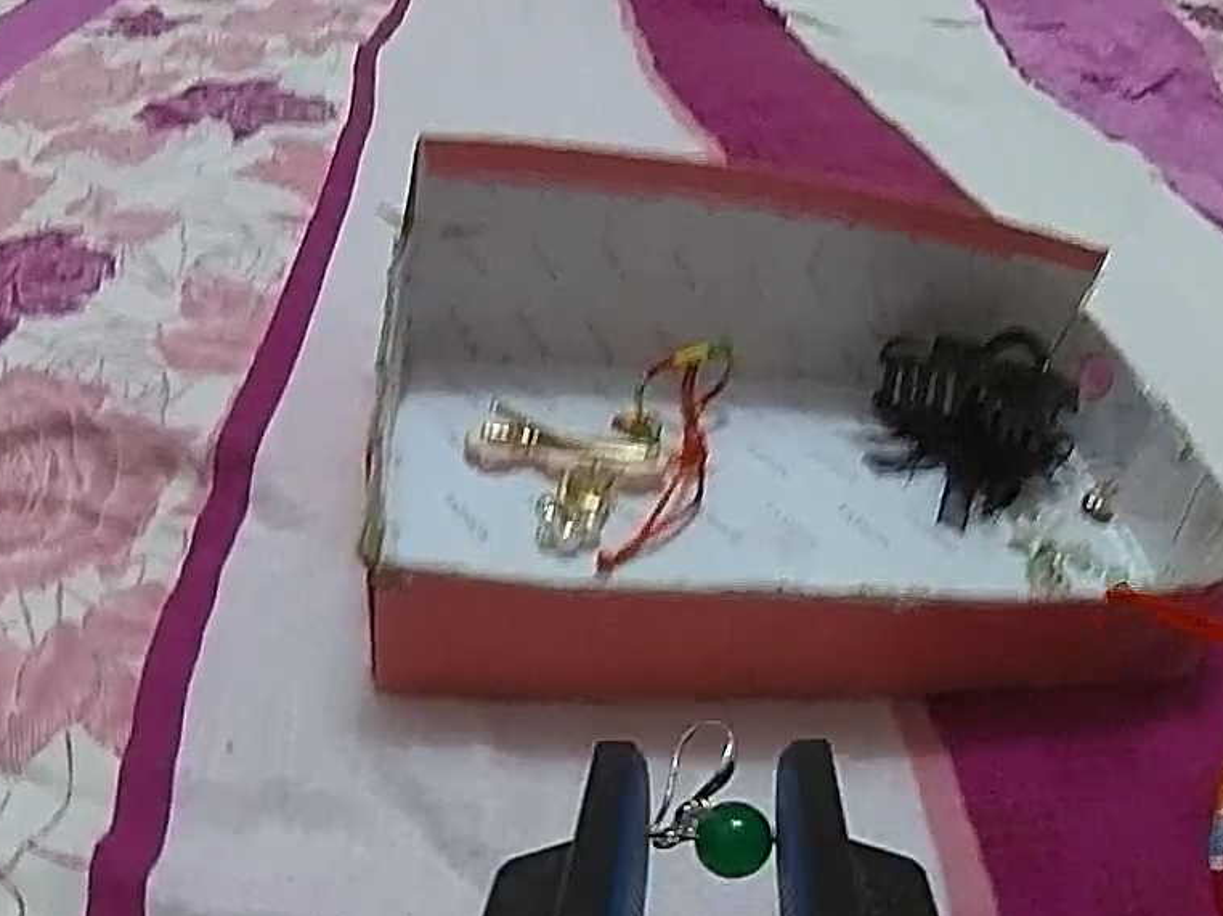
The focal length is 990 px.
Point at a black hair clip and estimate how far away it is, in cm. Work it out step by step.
Position in the image: (965, 406)
Endpoints: (877, 417), (1069, 437)
Size in the image = √((1069 − 877)² + (437 − 417)²) = 193 px
Real size ≈ 7.5 cm
Depth = focal length × real size / size in the image = 990 × 7.5 / 193 = 38.5 cm
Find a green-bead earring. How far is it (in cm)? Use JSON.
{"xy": [734, 841], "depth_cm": 11.6}
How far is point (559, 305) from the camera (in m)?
0.353
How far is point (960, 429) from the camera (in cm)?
36.2
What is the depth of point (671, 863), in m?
0.225
